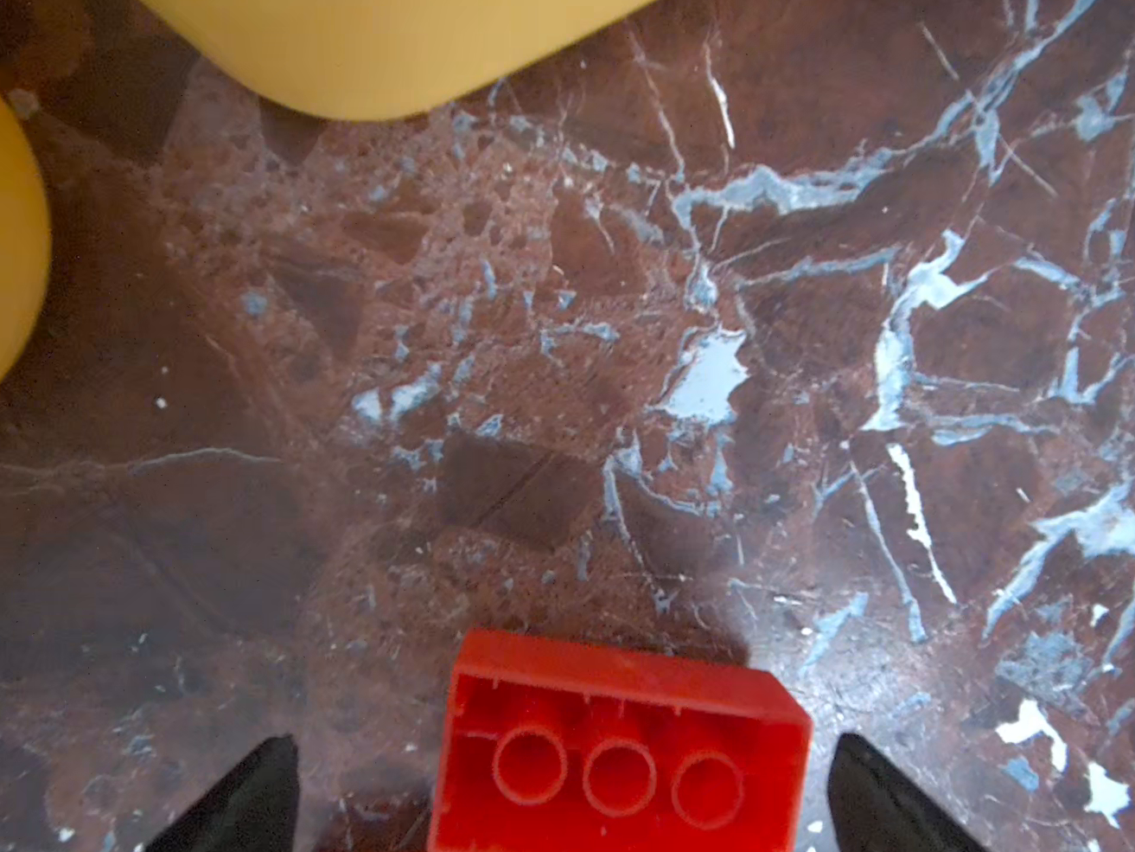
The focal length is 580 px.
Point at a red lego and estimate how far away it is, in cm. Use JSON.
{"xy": [627, 764], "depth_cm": 10.8}
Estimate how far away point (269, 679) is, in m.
0.12
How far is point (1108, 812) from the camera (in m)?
0.13
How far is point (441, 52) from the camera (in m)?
0.09
